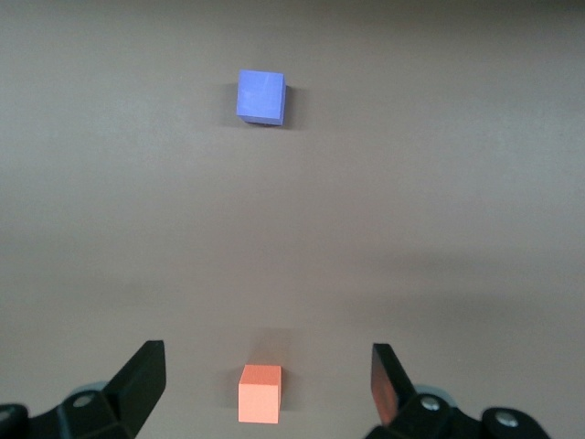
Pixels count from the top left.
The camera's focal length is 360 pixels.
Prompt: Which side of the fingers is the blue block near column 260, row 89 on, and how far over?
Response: 3.1 centimetres left

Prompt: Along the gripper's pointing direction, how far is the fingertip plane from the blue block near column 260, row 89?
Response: 33.3 centimetres

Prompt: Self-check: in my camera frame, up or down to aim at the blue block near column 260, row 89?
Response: up

